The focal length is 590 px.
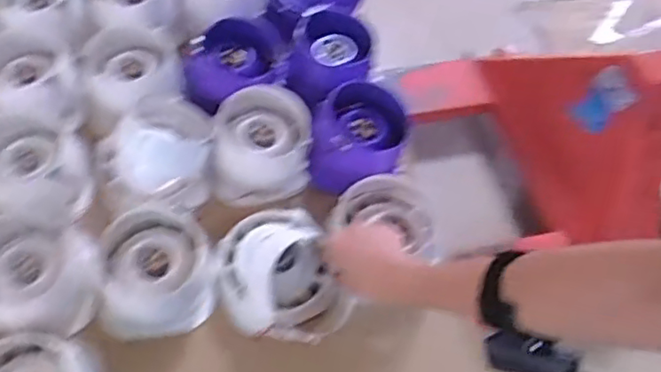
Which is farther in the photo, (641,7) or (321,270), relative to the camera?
(641,7)

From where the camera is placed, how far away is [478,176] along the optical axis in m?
1.62

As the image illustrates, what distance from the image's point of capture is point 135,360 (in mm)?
703

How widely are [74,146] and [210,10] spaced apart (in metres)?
0.30

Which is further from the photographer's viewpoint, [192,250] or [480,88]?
[480,88]

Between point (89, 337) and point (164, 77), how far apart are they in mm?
367

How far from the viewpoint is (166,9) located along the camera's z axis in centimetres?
85.6

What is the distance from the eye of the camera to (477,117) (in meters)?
1.56

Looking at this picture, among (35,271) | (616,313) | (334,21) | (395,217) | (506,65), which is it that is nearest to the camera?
(616,313)

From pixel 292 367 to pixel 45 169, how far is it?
0.39 m

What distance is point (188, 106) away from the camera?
775 millimetres

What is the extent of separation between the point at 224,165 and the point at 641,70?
88.9cm

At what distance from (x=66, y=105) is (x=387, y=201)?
447mm

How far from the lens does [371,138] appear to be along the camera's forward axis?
0.80m

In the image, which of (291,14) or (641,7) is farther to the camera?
(641,7)

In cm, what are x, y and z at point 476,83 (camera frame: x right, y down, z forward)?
(36.0, -26.1, 152.1)

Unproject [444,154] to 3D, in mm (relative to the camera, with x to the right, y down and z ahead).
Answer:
(292, -85, 1589)

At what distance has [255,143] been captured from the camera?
0.76 meters

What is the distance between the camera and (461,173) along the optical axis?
1611mm

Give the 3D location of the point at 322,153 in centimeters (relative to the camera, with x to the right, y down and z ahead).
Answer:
(-1.3, -4.4, 77.8)

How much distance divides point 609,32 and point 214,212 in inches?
56.14

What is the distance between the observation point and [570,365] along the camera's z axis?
50.8 centimetres

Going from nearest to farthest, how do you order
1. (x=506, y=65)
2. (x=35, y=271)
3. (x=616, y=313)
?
(x=616, y=313), (x=35, y=271), (x=506, y=65)
